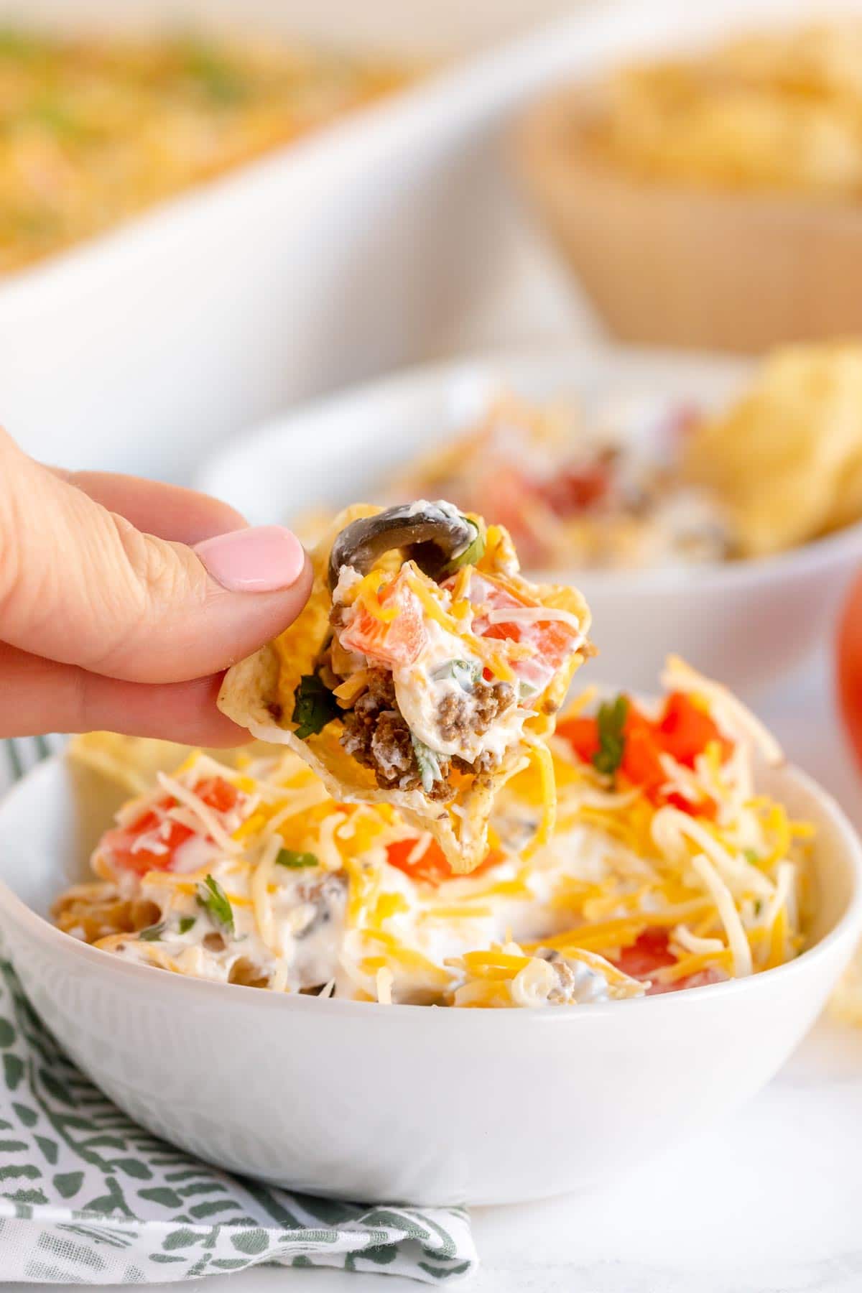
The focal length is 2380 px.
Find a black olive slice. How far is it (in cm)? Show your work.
Position in the image: (405, 536)
Edges: (331, 551), (477, 528)
Size in pixels = sqrt((477 - 331)^2 + (551 - 528)^2) = 148 px
Physical size: about 1.9 cm
Depth = focal length * physical size / size in pixels = 2380 * 1.9 / 148 = 30.6 cm
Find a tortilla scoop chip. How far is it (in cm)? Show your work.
Position in the image: (325, 748)
Edges: (263, 646), (490, 809)
Size in pixels = sqrt((490 - 263)^2 + (809 - 646)^2) = 279 px
Physical size: about 3.6 cm
Depth = focal length * physical size / size in pixels = 2380 * 3.6 / 279 = 30.7 cm
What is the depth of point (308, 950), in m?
0.315
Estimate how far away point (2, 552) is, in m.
0.278
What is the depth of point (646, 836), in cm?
34.0
